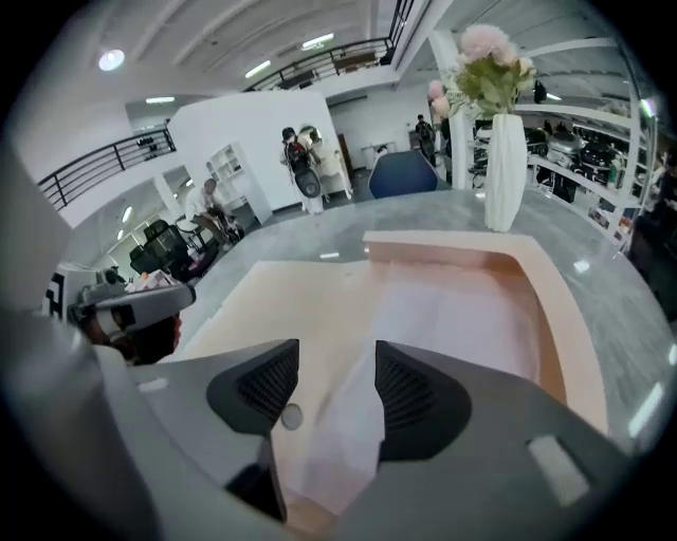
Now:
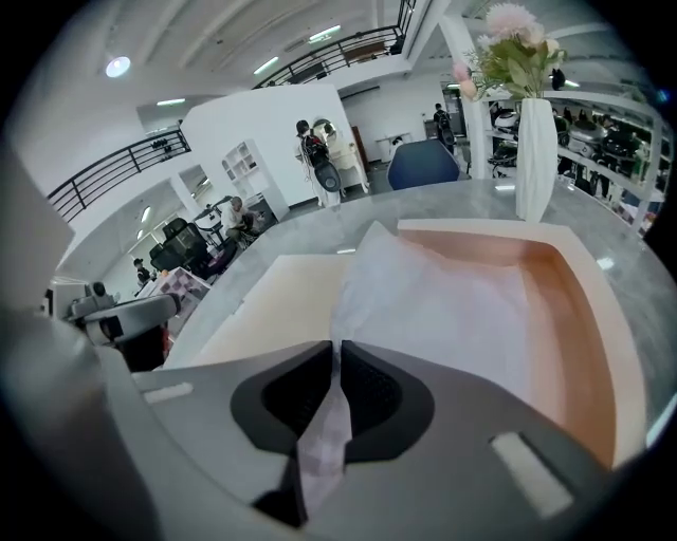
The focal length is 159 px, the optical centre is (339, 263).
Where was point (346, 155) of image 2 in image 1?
[331, 162]
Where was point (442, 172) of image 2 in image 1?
[421, 182]
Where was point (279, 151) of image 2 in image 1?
[265, 155]
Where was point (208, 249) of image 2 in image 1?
[189, 252]
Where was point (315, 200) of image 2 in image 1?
[299, 205]
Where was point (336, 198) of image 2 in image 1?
[319, 203]
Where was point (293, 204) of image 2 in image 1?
[277, 208]
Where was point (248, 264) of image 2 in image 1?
[227, 268]
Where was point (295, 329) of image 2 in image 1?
[271, 331]
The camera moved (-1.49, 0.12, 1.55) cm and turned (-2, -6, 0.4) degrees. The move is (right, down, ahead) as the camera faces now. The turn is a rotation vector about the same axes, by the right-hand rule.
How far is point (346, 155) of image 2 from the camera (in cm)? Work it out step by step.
In image 1: (331, 162)
Lens distortion: too large to triangulate
Depth ≈ 253.3 cm
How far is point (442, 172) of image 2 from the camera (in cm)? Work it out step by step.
In image 1: (421, 182)
Lens distortion: too large to triangulate
Depth ≈ 77.7 cm
